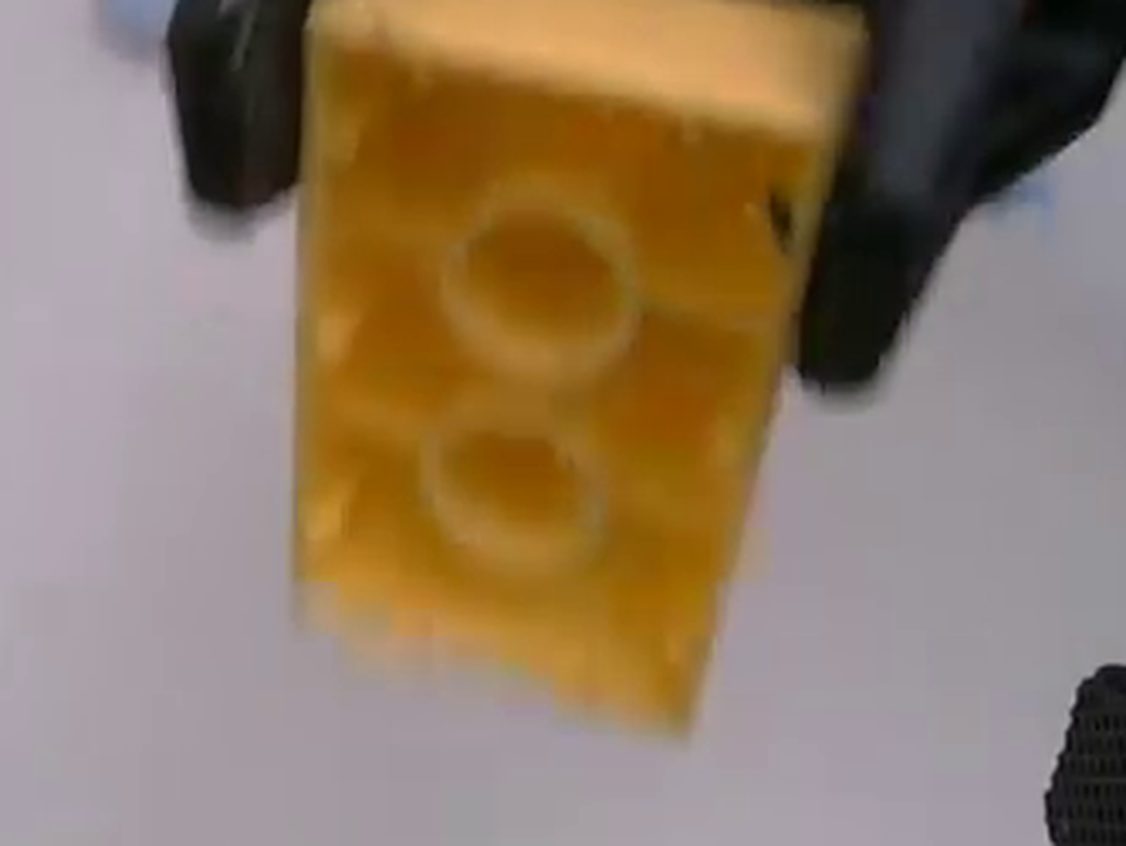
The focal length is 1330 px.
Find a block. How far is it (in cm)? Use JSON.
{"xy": [539, 336], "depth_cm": 7.4}
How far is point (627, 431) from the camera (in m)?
0.074
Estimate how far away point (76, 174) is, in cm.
45.1
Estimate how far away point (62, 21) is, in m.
0.513
